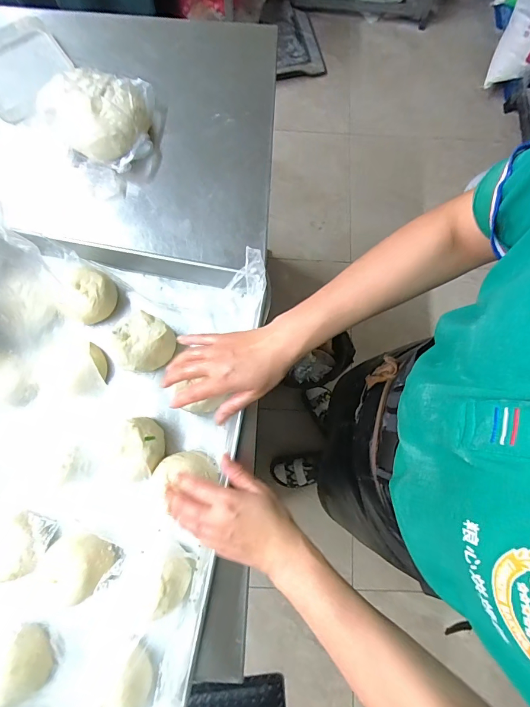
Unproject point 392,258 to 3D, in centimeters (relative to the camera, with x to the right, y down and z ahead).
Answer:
(12.9, -9.6, 36.7)

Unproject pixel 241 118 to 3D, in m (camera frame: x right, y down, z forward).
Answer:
(-0.040, -0.397, 0.614)

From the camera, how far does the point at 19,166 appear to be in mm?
564

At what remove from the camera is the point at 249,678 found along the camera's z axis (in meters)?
1.18

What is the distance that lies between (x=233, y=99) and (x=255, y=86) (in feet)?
0.15

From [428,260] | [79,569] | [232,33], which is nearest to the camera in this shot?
[428,260]

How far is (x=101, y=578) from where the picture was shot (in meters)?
0.43

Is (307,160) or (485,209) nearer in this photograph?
(485,209)

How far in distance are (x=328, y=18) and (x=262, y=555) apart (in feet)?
7.90

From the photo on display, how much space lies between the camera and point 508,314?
0.21 meters

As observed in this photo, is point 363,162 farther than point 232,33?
Yes

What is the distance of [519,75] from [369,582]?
2109 millimetres

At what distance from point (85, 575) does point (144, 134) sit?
0.62m

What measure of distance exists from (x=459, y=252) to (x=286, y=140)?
5.017 ft

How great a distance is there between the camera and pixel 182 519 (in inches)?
15.19

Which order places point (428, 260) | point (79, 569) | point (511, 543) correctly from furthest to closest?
1. point (79, 569)
2. point (428, 260)
3. point (511, 543)

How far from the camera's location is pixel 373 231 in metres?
1.51

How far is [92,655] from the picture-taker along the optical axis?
470mm

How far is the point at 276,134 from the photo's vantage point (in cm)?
163.9

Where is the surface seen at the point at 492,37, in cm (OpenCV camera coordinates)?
(113.1, -156.6, 179.9)

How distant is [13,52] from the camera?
2.026 feet

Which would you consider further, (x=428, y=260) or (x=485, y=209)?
(x=428, y=260)

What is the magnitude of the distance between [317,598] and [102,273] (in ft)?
1.56
